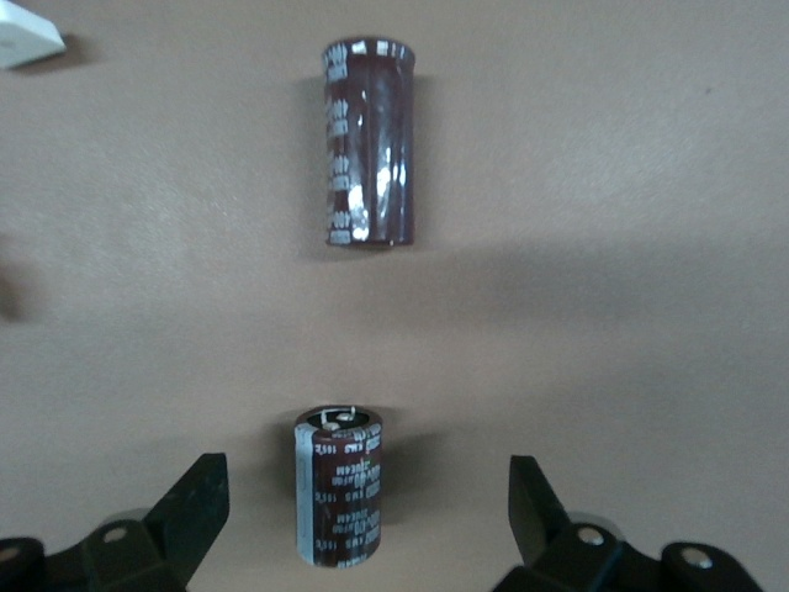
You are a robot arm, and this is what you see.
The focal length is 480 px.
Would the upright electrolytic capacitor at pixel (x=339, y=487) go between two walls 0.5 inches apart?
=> No
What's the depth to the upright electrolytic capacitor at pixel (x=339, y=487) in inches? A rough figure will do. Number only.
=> 6
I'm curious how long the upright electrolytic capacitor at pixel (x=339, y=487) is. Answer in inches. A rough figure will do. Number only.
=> 2
